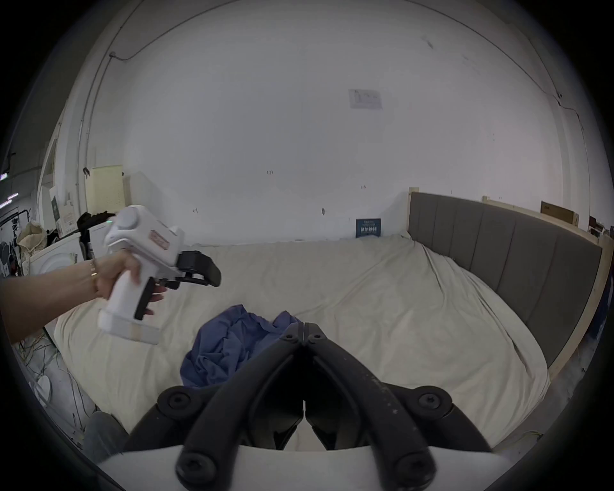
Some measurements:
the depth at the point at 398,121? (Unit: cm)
Estimated at 95.0cm.

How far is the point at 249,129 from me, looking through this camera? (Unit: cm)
It's about 102.6cm away.

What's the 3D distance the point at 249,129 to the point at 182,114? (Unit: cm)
Just about 66.8cm.

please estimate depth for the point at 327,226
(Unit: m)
Approximately 1.209m.

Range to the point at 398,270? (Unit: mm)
Around 646mm.

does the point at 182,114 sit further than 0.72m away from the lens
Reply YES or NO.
YES

